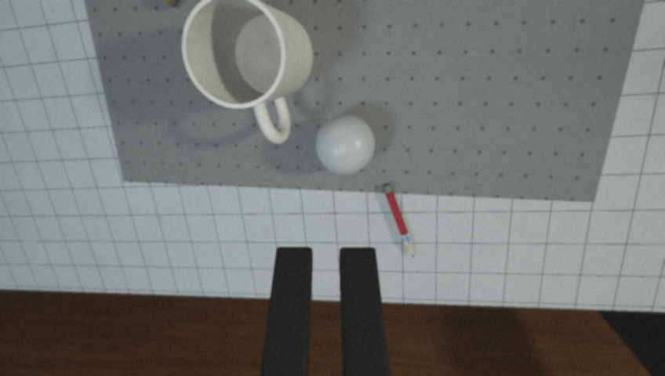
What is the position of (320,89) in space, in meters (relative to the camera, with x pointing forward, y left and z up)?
(0.340, 0.012, 0.095)

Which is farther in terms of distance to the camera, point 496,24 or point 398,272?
point 398,272

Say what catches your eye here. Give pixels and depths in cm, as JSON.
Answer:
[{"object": "mug", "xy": [247, 57], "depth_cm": 33.7}, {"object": "pencil", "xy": [397, 217], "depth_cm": 36.2}, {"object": "ball", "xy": [345, 144], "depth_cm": 29.9}]

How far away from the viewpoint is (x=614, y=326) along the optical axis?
57.7 cm

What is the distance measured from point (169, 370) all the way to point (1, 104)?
594 millimetres

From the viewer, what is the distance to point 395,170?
0.354 metres

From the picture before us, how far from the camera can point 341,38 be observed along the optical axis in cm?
32.2

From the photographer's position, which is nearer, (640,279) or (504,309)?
(640,279)

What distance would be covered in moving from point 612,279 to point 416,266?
19.3cm

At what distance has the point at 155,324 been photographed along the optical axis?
893 millimetres

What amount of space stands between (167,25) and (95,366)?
787mm

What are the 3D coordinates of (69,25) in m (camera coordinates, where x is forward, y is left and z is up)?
(0.360, 0.269, 0.166)

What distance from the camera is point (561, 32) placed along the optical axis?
0.293 m

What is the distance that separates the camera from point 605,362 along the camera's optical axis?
682mm

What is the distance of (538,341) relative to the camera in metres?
0.743

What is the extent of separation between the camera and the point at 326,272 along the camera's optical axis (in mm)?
407

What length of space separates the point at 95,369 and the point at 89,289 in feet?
1.414

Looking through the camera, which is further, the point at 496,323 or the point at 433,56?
the point at 496,323
